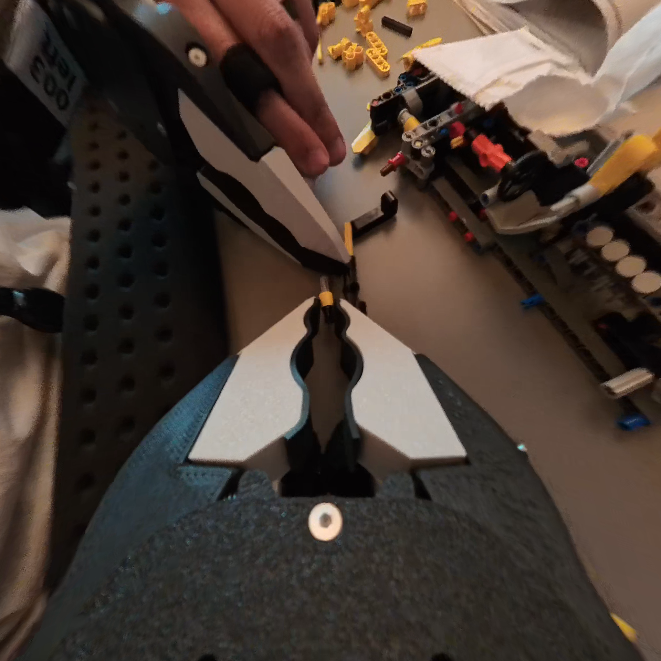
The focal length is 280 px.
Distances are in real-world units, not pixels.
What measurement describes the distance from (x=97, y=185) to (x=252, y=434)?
239 millimetres

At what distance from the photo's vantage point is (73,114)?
0.141m

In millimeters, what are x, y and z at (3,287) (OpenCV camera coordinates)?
(-196, -25, 166)

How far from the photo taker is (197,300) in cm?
16.2

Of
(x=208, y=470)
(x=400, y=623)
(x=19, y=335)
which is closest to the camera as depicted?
(x=400, y=623)

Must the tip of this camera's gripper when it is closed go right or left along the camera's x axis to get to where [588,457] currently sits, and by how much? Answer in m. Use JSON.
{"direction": "right", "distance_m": 0.114}

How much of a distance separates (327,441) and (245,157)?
0.455 feet

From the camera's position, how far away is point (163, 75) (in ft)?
0.366

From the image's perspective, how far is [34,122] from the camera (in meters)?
0.123

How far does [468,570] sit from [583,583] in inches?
0.80

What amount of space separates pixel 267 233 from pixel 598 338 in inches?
6.82

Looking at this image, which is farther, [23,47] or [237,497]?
[23,47]

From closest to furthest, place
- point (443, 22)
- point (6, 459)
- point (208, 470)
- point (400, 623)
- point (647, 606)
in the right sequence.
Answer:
1. point (400, 623)
2. point (208, 470)
3. point (647, 606)
4. point (6, 459)
5. point (443, 22)

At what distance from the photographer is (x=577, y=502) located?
0.118m

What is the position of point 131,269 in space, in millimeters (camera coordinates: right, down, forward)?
(-123, -38, 171)

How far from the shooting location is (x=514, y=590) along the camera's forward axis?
0.137 feet

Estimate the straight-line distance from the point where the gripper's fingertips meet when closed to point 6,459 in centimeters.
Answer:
20.0

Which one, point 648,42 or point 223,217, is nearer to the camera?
point 648,42

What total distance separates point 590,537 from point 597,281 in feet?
0.361

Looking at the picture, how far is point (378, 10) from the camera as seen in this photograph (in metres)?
0.239

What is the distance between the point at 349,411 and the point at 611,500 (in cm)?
12.9

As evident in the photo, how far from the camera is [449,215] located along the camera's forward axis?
0.531ft

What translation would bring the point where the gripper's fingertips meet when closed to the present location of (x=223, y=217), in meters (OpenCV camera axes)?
(-0.076, -0.066, 0.047)

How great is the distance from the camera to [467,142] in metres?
0.152

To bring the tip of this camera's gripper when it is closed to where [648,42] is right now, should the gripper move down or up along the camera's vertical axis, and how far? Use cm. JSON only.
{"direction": "up", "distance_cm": 10.1}

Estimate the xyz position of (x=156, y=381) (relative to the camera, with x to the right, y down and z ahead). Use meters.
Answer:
(-0.092, 0.027, 0.146)

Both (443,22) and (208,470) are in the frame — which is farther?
(443,22)
